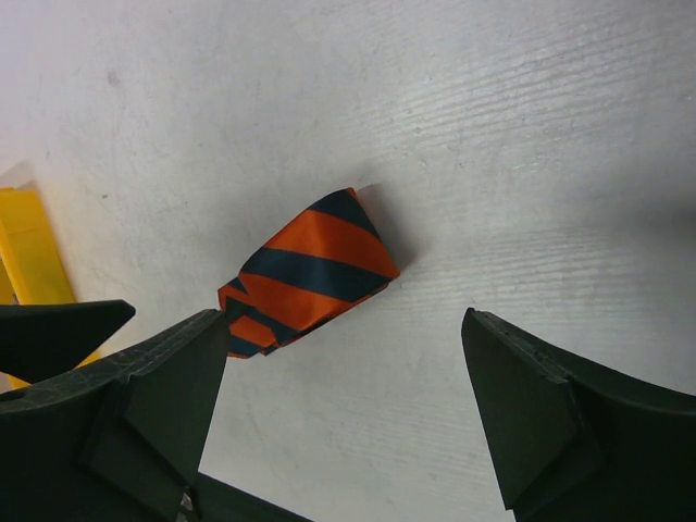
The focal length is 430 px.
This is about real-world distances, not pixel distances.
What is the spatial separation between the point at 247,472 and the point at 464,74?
429 millimetres

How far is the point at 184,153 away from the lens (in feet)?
1.161

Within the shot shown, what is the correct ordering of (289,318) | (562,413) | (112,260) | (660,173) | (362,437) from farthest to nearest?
(112,260) → (362,437) → (289,318) → (660,173) → (562,413)

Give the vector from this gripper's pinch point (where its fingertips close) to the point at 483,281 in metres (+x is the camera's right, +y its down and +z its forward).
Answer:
(0.078, -0.007, 0.083)

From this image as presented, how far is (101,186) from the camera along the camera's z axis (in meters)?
0.452

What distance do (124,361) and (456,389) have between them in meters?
0.214

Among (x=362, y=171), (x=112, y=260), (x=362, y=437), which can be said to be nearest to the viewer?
(x=362, y=171)

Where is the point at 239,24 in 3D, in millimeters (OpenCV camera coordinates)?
(-70, -155, 280)

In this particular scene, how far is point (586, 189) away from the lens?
0.625 feet

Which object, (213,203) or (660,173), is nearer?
(660,173)

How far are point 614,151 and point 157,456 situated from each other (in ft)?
0.655

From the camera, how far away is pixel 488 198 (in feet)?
0.714

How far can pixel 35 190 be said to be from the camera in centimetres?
56.3

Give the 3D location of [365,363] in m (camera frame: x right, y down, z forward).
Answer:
(0.014, 0.073, 0.302)

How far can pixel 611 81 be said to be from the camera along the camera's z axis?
17.4 centimetres

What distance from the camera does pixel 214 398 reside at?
0.133m

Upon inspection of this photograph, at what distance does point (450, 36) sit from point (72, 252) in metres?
0.543

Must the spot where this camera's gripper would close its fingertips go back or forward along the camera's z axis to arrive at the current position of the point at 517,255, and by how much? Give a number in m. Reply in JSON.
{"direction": "forward", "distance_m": 0.068}

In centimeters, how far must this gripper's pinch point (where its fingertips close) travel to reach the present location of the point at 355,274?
7.5

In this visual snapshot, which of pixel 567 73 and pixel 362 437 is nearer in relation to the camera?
pixel 567 73

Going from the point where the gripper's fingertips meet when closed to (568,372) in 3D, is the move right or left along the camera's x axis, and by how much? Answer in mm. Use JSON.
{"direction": "right", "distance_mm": 48}

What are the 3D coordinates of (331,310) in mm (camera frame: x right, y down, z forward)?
(-8, 26, 222)

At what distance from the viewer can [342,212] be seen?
0.231 meters

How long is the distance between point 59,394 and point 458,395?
232 mm

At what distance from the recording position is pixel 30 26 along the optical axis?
17.35 inches

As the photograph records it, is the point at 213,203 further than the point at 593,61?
Yes

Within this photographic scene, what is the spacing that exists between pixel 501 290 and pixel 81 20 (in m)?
0.429
